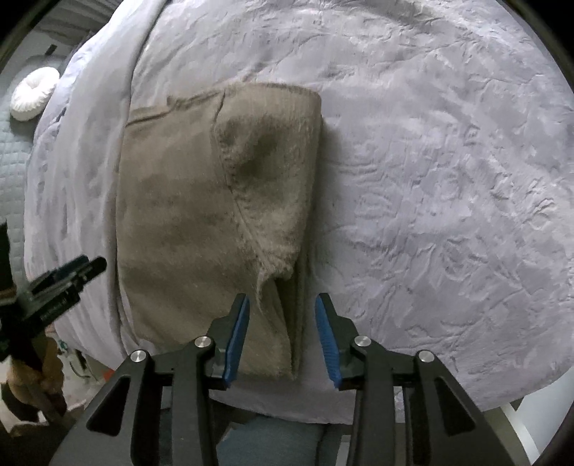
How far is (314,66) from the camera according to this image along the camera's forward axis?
0.180 m

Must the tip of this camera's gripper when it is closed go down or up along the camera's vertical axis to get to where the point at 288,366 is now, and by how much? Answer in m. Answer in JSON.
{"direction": "down", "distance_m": 0.058}

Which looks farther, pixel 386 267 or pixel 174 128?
pixel 174 128

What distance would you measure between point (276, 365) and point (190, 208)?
149 mm

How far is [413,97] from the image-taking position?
0.488 ft

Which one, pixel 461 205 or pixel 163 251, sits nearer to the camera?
pixel 461 205

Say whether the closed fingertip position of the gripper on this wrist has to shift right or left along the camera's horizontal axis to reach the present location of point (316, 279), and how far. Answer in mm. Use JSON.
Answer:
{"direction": "right", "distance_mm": 27}

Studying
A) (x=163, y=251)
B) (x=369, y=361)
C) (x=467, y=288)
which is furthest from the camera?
(x=163, y=251)

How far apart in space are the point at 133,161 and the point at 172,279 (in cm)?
14.7

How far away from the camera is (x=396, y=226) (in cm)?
15.8

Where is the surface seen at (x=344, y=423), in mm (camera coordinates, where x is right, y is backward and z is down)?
(69, -182, 199)

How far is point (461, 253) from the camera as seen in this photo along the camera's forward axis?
14.0cm

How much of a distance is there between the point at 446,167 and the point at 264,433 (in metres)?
0.338

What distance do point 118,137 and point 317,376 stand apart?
44.9cm

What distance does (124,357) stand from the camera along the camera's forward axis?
0.859 ft

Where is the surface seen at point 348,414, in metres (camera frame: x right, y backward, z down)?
(0.069, -0.174, 0.175)

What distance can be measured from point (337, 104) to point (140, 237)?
233 mm

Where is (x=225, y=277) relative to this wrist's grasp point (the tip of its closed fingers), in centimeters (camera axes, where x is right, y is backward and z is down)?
(-4.6, -4.4, -1.1)

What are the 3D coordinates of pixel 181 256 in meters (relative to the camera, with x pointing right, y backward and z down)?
(-0.089, -0.184, 0.010)

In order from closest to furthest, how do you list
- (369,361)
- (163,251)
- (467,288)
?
1. (369,361)
2. (467,288)
3. (163,251)

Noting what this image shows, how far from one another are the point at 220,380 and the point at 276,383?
6.32 inches

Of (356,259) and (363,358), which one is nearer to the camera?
(363,358)

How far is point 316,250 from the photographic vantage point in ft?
0.585

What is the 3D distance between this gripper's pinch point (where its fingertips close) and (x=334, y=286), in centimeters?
6.1

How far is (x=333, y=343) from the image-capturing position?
80 millimetres

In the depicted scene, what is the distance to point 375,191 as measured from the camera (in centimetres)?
16.4

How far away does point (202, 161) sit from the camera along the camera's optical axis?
0.575ft
